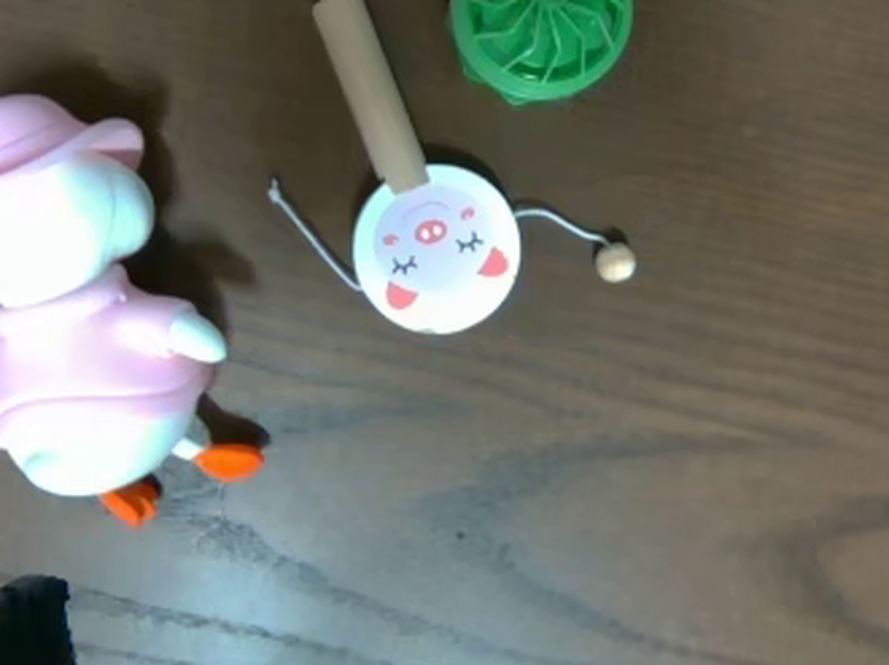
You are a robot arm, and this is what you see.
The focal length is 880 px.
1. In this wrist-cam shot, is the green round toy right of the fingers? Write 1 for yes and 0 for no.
1
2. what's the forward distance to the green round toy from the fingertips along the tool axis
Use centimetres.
18.2
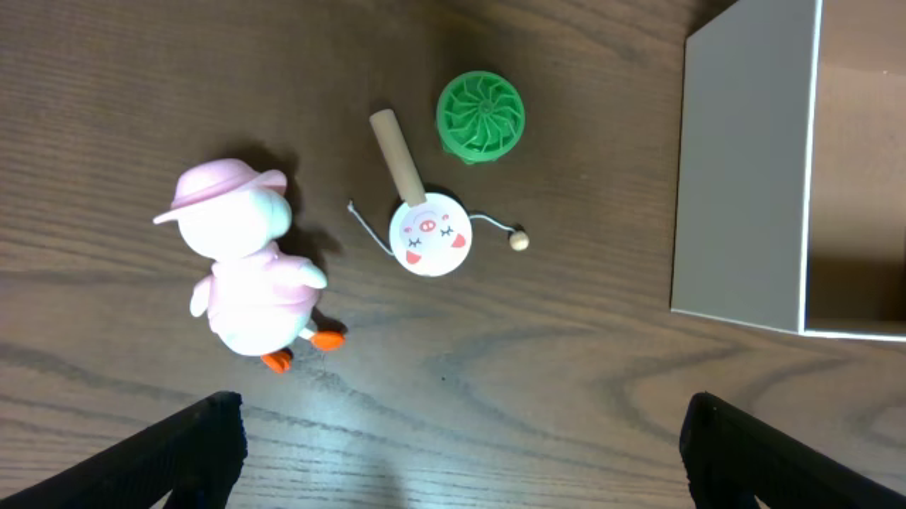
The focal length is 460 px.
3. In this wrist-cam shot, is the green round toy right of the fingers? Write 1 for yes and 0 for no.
1
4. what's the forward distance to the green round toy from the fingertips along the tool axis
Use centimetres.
20.1
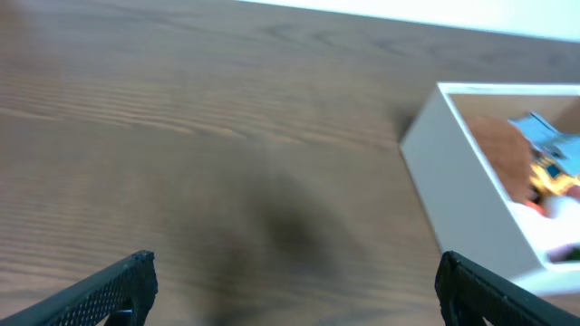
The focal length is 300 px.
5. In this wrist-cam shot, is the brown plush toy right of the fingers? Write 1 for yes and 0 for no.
1
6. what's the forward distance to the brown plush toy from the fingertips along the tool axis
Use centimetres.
19.1
